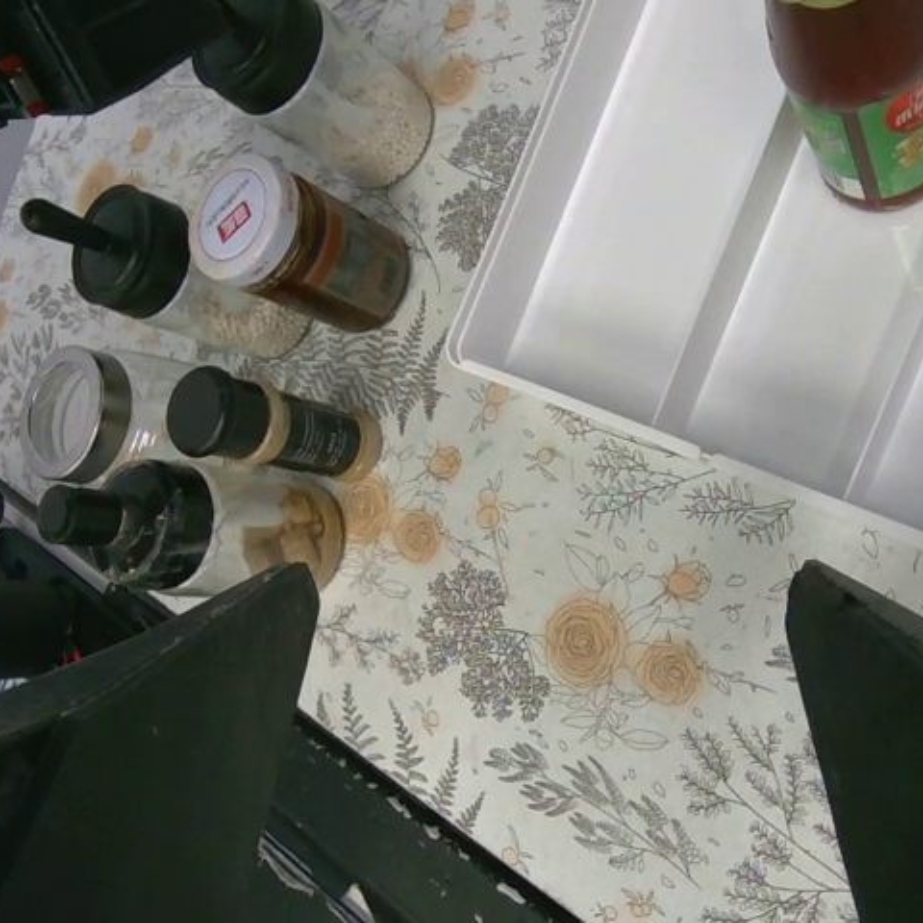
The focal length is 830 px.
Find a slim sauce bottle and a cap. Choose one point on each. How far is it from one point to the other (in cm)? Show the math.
Slim sauce bottle: at (858, 49), depth ≈ 23.5 cm
Cap: at (218, 414), depth ≈ 35.5 cm
Gap in the image plane ≈ 25.0 cm
Depth gap = 35.5 - 23.5 = 12.0 cm
Total distance = √(gap in the image plane² + depth gap²) = √(25.0² + 12.0²) = 27.7 cm
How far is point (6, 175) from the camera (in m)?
0.70
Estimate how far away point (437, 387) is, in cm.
43.2
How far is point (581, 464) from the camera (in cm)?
38.6
